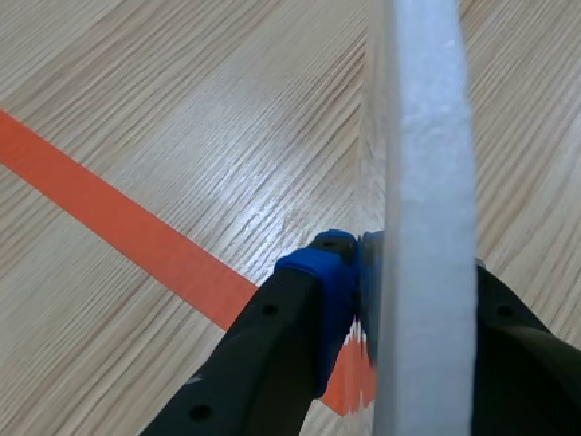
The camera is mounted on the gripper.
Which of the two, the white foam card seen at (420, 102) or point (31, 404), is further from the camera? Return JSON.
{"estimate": "point (31, 404)"}
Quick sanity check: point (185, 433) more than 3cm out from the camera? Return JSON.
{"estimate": true}
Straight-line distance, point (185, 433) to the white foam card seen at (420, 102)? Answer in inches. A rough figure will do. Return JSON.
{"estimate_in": 2}
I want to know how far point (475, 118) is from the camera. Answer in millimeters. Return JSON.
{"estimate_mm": 230}
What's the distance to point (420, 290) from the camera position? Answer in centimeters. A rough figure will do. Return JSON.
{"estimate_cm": 6}
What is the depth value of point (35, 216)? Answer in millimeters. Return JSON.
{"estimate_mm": 234}
